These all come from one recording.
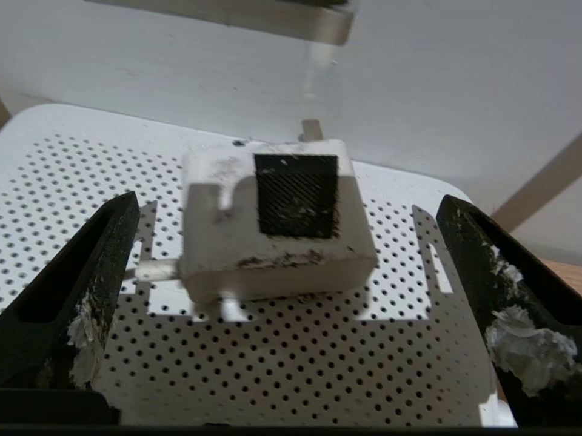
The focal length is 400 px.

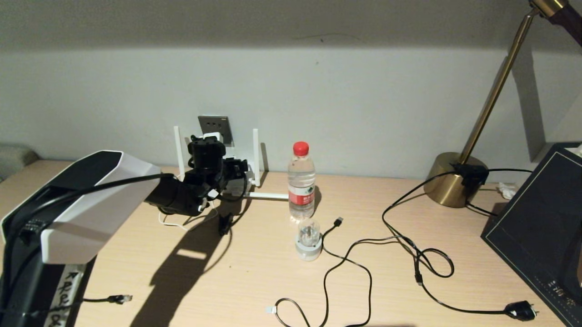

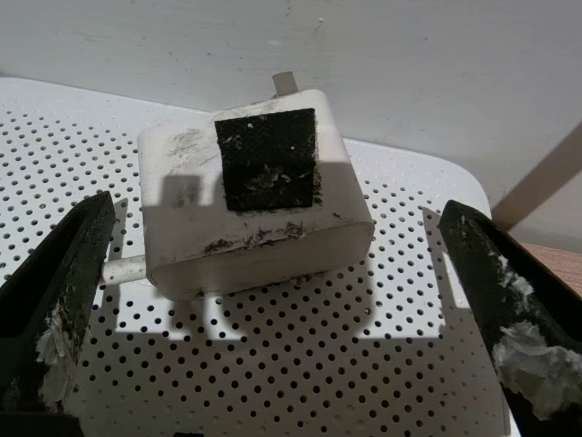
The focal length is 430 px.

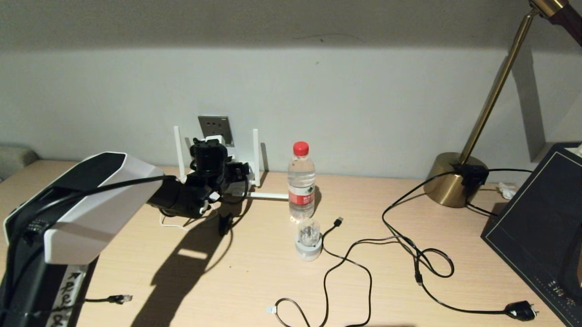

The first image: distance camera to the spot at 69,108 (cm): 17.2
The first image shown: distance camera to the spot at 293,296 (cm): 14.3
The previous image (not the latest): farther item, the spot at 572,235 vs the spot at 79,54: spot at 572,235
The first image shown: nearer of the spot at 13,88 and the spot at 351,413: spot at 351,413
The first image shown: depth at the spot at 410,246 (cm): 16.0
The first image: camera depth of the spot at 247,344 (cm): 13.3
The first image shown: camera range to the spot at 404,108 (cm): 15.1
